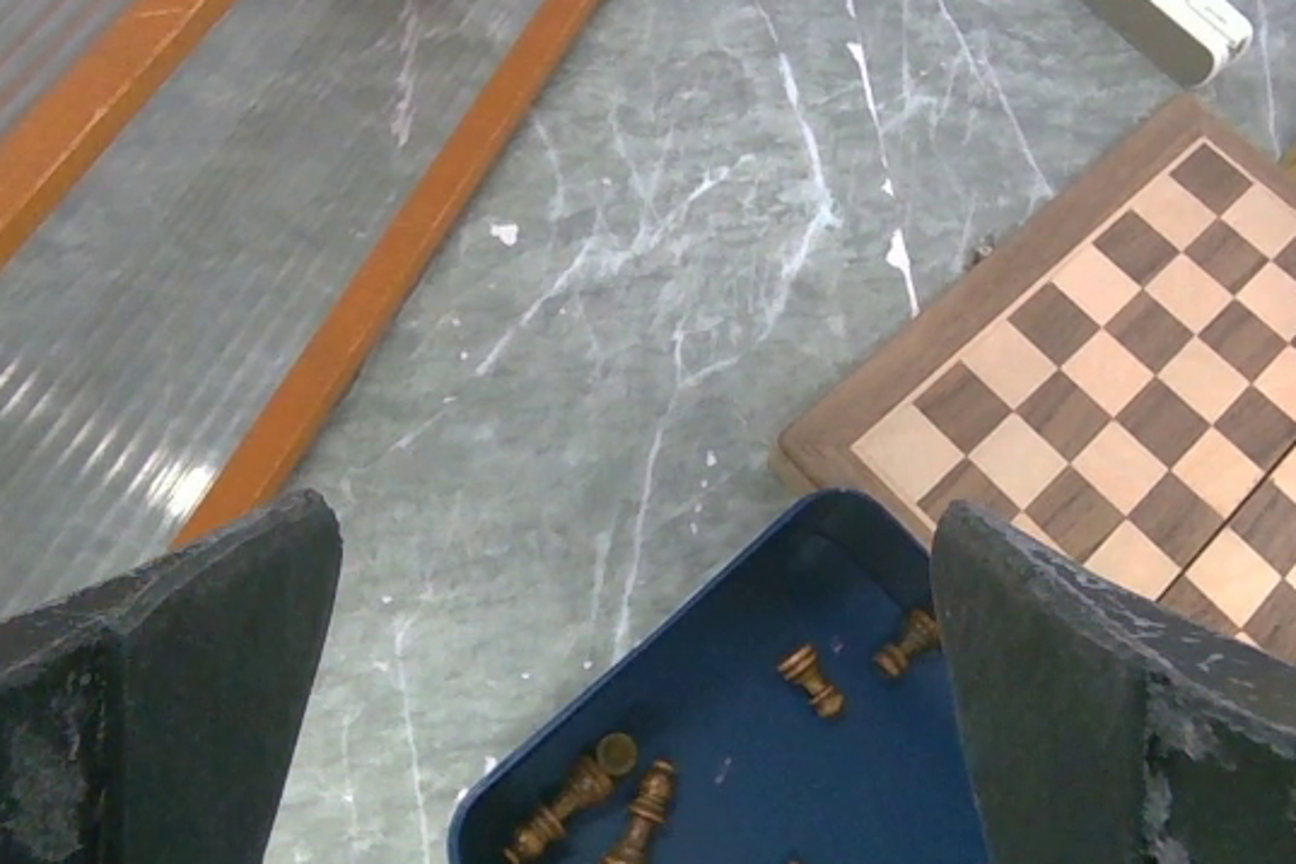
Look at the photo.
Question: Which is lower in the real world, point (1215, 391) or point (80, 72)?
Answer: Point (1215, 391) is lower.

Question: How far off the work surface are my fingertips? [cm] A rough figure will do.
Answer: The drop is 25 cm.

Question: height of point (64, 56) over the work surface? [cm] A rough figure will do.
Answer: It's 15 cm up.

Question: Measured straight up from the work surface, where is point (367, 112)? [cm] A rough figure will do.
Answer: Its height is 0 cm.

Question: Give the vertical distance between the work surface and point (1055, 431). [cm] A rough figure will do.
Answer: It's 3 cm up.

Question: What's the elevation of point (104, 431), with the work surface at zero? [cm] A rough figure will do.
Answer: It's 0 cm up.

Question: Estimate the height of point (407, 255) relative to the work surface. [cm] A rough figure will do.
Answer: Its height is 2 cm.

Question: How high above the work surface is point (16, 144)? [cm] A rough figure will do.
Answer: It's 15 cm up.

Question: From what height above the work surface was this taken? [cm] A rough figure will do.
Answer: The camera is at 40 cm.

